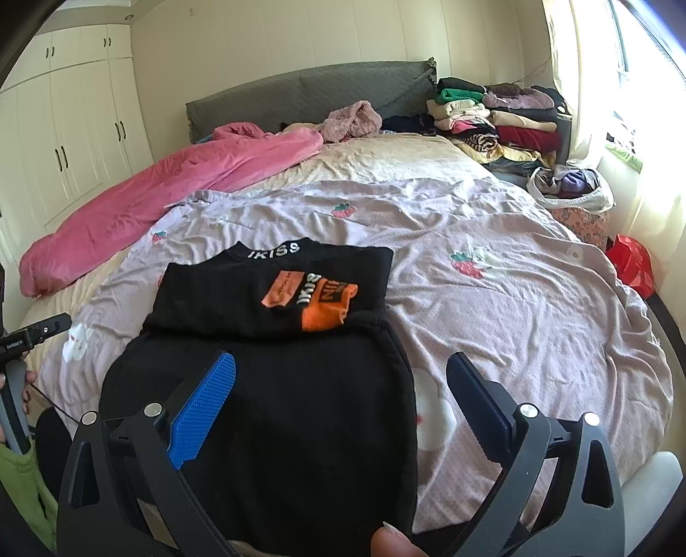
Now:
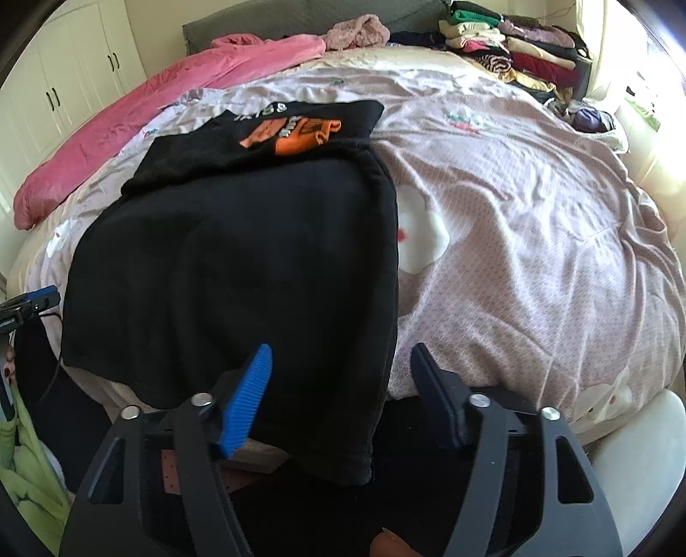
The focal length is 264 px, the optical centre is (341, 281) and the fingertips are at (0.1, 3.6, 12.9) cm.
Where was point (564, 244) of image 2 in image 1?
[550, 395]
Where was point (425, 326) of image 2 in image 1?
[436, 488]
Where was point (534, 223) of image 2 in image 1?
[526, 386]
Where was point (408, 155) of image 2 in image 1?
[422, 334]
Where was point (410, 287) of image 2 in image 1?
[425, 461]
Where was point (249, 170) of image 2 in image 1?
[277, 342]
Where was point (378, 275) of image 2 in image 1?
[404, 466]
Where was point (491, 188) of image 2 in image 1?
[493, 358]
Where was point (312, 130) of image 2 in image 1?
[332, 298]
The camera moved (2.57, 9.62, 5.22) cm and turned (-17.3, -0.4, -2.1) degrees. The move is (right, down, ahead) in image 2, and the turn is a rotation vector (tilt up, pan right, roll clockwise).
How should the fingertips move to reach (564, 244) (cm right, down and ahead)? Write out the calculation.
Same point in image 1: (550, 395)
Lens distortion: too large to triangulate
Estimated depth ≈ 16.2 cm
Right of the camera ≈ 18.9 cm
Down from the camera ≈ -3.1 cm
From the fingertips = (right, down, depth) - fingertips = (18.9, -3.1, 16.2) - (0.1, 3.6, 12.9) = (18.8, -6.7, 3.3) cm
Between the fingers? no
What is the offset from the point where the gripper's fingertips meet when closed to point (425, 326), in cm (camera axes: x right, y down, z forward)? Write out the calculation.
Same point in image 1: (436, 488)
Lens distortion: too large to triangulate
Estimated depth ≈ 14.9 cm
Right of the camera ≈ 5.0 cm
Down from the camera ≈ 2.7 cm
From the fingertips = (right, down, depth) - fingertips = (5.0, 2.7, 14.9) - (0.1, 3.6, 12.9) = (4.9, -0.9, 2.0) cm
Between the fingers? no
